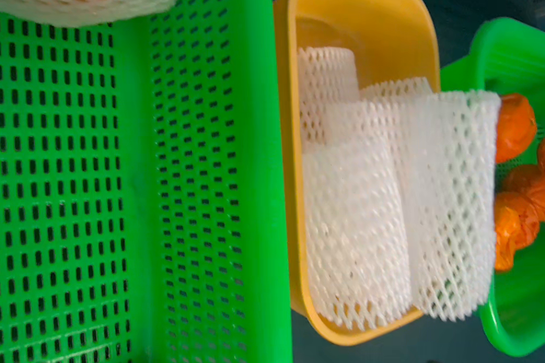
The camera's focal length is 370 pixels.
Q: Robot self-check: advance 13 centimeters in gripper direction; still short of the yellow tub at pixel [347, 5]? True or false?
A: true
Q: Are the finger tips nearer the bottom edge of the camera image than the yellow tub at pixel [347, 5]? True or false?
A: true
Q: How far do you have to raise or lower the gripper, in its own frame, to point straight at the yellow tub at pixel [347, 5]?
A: up 5.3 centimeters
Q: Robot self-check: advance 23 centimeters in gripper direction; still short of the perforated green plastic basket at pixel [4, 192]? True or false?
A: false
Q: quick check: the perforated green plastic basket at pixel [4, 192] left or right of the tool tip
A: left
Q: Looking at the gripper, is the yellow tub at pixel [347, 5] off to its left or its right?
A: right
